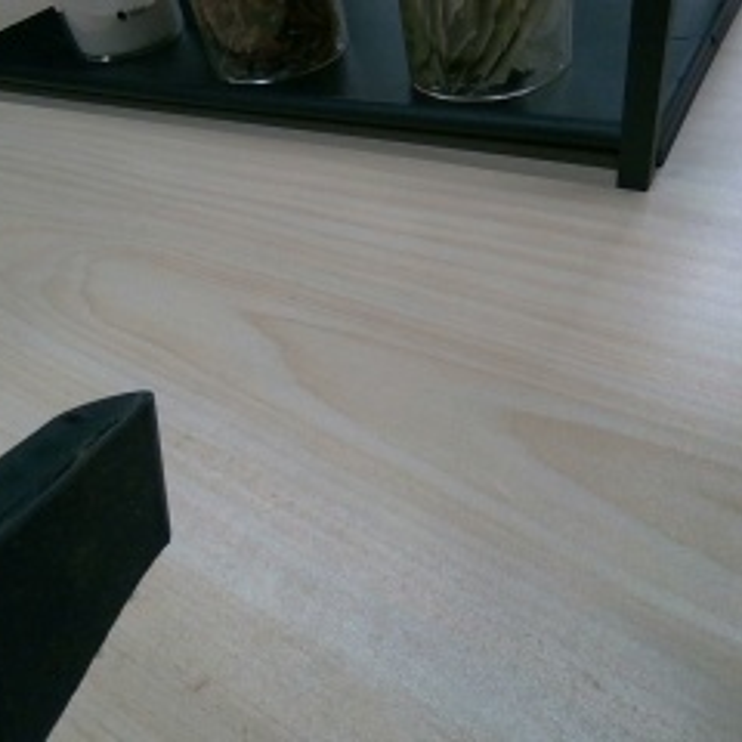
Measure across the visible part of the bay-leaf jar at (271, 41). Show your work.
Physical size ≈ 6.3 cm
Edge pixels: (202, 41), (344, 41)
Size in the image = 344 − 202 = 142 px
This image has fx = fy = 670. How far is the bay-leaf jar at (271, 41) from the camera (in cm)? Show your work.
Distance from the camera = focal length × physical size / size in the image = 670 × 6.3 / 142 = 29.7 cm
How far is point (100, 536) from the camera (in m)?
0.068
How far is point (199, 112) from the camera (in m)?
0.303
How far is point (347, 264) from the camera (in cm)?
20.9
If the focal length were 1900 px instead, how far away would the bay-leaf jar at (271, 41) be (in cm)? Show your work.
Distance from the camera = focal length × physical size / size in the image = 1900 × 6.3 / 142 = 84.3 cm
